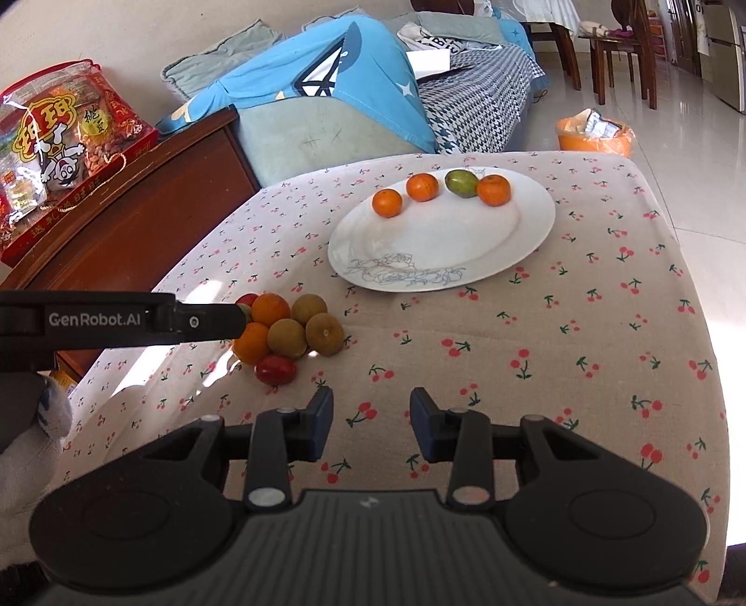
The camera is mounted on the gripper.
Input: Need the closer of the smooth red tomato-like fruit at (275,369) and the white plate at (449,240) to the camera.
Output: the smooth red tomato-like fruit
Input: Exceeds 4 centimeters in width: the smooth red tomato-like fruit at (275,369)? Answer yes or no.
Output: no
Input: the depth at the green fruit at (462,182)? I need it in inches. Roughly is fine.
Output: 12 inches
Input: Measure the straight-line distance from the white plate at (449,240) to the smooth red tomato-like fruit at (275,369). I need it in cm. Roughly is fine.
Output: 17 centimeters
